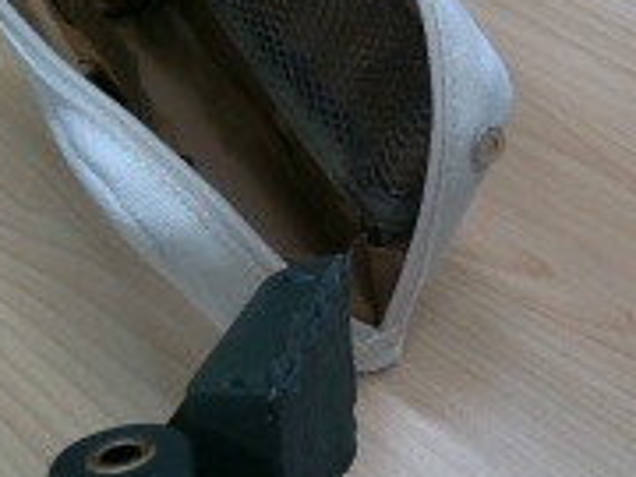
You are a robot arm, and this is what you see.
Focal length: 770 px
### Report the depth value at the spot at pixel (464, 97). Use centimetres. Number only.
17.7

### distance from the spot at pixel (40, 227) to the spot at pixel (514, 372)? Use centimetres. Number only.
17.6

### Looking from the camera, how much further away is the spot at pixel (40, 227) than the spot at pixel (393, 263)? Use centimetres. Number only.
9.5

